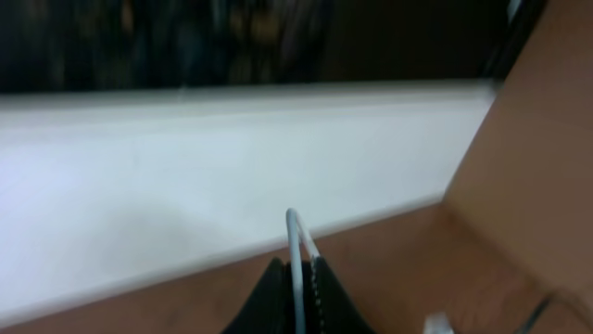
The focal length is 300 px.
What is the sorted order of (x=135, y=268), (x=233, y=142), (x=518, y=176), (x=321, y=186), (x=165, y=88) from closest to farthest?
(x=165, y=88) < (x=233, y=142) < (x=135, y=268) < (x=321, y=186) < (x=518, y=176)

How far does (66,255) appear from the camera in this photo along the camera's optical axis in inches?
19.73

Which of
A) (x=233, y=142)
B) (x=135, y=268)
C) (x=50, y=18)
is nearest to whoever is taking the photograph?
(x=50, y=18)

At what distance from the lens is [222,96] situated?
0.48 meters

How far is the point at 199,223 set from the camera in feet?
1.95

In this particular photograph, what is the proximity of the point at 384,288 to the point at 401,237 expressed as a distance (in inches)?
7.43

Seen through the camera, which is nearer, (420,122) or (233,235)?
(233,235)

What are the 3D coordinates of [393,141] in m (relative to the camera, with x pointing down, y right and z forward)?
(-0.063, 0.229, 0.732)

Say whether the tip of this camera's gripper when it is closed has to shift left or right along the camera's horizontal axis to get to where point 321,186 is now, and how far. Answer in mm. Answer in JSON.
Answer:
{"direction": "right", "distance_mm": 52}

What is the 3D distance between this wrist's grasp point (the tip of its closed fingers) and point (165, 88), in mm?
428

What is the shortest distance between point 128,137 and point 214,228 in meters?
0.26

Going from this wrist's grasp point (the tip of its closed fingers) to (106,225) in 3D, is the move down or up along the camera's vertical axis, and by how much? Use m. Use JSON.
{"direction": "down", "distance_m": 0.065}

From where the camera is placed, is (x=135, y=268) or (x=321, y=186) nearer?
(x=135, y=268)

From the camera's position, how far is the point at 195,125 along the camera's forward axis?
47.7cm

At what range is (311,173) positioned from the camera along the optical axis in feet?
2.18

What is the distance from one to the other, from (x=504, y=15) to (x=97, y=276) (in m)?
1.02

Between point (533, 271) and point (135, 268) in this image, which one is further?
point (533, 271)

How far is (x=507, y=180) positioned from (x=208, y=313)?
33.05 inches

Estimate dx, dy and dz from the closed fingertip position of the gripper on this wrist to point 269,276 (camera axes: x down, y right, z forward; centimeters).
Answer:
(-0.6, -0.7, -1.8)

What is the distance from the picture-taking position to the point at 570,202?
0.72 meters

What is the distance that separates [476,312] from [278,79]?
26.86 inches

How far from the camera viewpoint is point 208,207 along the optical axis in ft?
1.92

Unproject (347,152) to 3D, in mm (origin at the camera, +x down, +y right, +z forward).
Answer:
(-33, 110, 678)

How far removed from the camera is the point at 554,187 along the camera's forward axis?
0.74 m

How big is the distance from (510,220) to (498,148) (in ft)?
0.67

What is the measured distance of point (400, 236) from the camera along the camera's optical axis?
2.792 feet

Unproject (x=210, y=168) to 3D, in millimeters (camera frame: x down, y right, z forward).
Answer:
(2, -156, 534)
